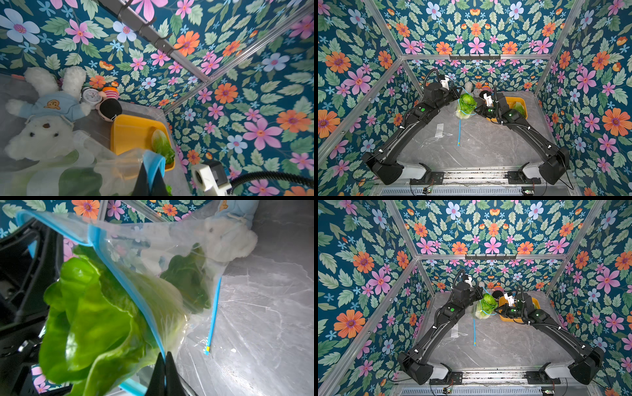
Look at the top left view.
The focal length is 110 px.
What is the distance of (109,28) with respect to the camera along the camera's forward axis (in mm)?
372

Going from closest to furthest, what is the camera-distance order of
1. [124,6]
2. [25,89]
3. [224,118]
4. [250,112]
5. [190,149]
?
[124,6], [25,89], [250,112], [224,118], [190,149]

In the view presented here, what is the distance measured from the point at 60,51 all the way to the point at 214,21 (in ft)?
1.94

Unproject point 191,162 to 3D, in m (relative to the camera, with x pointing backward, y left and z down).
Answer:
(-0.747, -0.273, 0.404)

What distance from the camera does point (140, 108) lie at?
2.449 ft

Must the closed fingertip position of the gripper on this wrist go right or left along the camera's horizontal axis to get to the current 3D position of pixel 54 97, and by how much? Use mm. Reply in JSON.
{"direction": "left", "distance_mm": 310}

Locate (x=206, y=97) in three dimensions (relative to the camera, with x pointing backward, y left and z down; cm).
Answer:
(-75.3, -37.7, -1.1)

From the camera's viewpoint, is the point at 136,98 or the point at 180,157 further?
the point at 180,157

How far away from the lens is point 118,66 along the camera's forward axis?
49.8 centimetres

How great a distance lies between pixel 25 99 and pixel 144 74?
458 mm

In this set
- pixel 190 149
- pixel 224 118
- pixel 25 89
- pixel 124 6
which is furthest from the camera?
pixel 190 149

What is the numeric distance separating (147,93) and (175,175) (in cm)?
49.5

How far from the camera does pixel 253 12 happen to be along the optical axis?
459 mm

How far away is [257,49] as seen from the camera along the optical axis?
598 millimetres

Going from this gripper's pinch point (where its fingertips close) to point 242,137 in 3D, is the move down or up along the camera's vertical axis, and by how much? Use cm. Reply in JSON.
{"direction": "down", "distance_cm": 14.2}

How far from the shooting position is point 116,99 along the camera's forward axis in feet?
1.72

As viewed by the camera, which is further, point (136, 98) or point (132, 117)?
point (136, 98)

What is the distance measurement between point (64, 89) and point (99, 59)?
16.4 centimetres

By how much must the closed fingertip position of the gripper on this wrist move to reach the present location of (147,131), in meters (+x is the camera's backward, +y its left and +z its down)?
(-0.566, 0.025, 0.133)

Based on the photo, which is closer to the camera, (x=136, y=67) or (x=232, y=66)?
(x=136, y=67)

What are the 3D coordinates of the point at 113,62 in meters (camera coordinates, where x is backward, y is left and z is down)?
(-0.474, 0.165, -0.148)

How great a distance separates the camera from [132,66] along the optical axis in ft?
1.70

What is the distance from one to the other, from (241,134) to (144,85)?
589 mm

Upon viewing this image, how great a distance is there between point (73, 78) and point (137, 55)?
0.26 m

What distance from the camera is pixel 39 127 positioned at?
279 millimetres

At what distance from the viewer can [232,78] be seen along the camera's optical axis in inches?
26.05

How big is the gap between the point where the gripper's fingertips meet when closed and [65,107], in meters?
0.38
